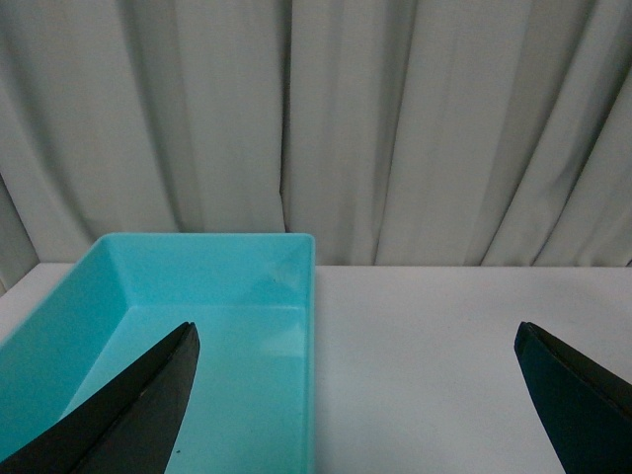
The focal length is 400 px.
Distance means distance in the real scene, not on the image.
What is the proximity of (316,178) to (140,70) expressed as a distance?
0.23 meters

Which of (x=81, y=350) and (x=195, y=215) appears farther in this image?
(x=195, y=215)

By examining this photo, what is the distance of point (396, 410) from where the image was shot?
37.0cm

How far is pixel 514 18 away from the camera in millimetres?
383

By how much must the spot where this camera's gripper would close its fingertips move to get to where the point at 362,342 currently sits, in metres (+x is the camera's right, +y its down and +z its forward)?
(0.044, 0.090, 0.342)

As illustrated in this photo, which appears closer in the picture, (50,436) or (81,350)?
(50,436)

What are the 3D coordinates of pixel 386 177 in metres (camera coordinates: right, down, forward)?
(0.088, -0.081, 0.488)

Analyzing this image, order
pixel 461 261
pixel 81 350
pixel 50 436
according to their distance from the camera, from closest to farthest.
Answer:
pixel 50 436 → pixel 81 350 → pixel 461 261

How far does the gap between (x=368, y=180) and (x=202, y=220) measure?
0.725 ft

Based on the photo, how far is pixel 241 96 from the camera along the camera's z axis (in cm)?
41.7

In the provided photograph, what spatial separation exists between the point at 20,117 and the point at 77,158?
0.07 meters

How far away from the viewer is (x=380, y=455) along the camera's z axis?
332 millimetres

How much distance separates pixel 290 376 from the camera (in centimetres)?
39.9

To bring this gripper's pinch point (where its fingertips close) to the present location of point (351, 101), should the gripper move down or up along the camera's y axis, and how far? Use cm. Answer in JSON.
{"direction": "up", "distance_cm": 17.5}

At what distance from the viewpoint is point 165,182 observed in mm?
486

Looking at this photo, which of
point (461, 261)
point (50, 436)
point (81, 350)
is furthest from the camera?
point (461, 261)

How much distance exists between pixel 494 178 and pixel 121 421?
0.51m

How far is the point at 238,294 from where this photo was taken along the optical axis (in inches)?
18.89

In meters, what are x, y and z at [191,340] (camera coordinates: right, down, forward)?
(-0.030, 0.024, 0.096)

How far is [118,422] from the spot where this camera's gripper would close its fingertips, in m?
0.06

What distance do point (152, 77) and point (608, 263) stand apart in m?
0.66

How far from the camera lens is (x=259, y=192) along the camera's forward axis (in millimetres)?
481

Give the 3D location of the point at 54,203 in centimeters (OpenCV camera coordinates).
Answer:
(-33.6, -5.0, 50.3)

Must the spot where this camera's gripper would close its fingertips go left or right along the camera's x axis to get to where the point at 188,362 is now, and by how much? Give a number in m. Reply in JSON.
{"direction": "left", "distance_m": 0.039}

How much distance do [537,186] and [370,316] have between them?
0.870 feet

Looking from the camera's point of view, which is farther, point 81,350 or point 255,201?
point 255,201

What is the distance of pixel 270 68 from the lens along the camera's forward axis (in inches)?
15.86
